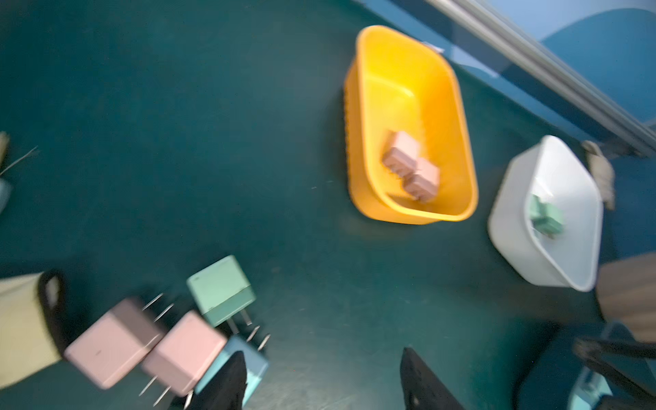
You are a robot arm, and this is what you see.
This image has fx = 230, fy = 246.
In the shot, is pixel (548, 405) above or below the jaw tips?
In the shot, pixel (548, 405) is below the jaw tips.

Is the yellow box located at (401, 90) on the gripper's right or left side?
Hmm, right.

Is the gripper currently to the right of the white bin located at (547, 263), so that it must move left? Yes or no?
No.

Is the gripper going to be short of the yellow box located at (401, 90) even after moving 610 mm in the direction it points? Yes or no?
No.

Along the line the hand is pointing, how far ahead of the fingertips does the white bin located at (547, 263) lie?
20 cm forward.

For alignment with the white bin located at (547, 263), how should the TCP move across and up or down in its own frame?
It's 32 cm right and 12 cm down.

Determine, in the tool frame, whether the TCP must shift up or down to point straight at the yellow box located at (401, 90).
You'd move up.

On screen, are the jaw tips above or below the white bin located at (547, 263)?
The jaw tips appear below the white bin located at (547, 263) in the photo.

